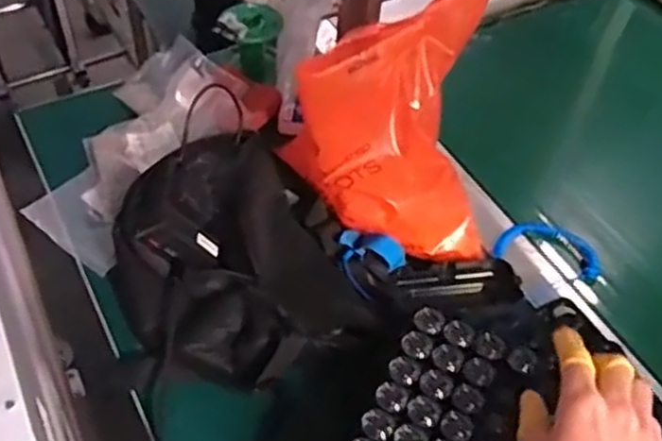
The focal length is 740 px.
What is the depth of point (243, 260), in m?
0.61
